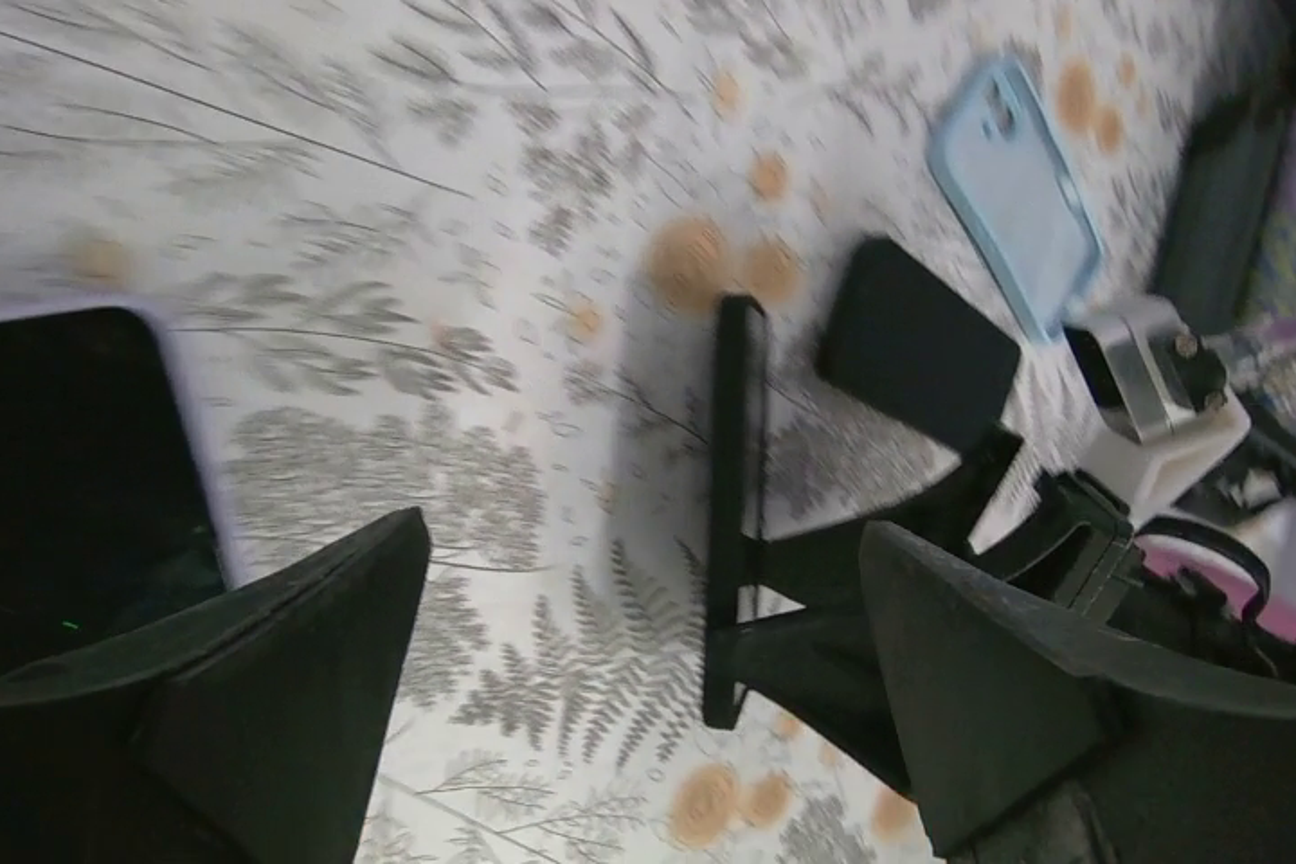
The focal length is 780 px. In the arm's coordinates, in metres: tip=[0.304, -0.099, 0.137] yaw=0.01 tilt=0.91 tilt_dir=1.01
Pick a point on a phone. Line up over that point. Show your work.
Phone: at (58, 540)
Going straight down, the gripper lands at: (416, 449)
Error right in the picture ≈ -0.096 m
Error up in the picture ≈ -0.014 m
Picture right, in the arm's axes = (cos(yaw), sin(yaw)) = (cos(0.01), sin(0.01)) = (1.000, 0.010)
Picture up, in the arm's axes = (-sin(yaw), cos(yaw)) = (-0.010, 1.000)
Move = error right × picture right + error up × picture up = -0.096 × (1.000, 0.010) + (-0.014) × (-0.010, 1.000) = (-0.096, -0.015) m
Goal = tip + move = (0.304, -0.099) + (-0.096, -0.015) = (0.208, -0.114) m
Length of the move = √((-0.096)² + (-0.015)²) = 0.097 m
Lined up before moving (within 0.02 m)? 0.097 ≥ 0.02, so no
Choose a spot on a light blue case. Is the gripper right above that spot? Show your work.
Light blue case: at (996, 161)
Going straight down, the gripper lands at: (416, 449)
Error right in the picture ≈ 0.302 m
Error up in the picture ≈ 0.126 m
Picture right, in the arm's axes = (cos(yaw), sin(yaw)) = (cos(0.01), sin(0.01)) = (1.000, 0.010)
Picture up, in the arm's axes = (-sin(yaw), cos(yaw)) = (-0.010, 1.000)
Move = error right × picture right + error up × picture up = 0.302 × (1.000, 0.010) + 0.126 × (-0.010, 1.000) = (0.301, 0.129) m
Goal = tip + move = (0.304, -0.099) + (0.301, 0.129) = (0.605, 0.030) m
Length of the move = √(0.301² + 0.129²) = 0.327 m
Lined up (within 0.02 m)? 0.327 ≥ 0.02, so no
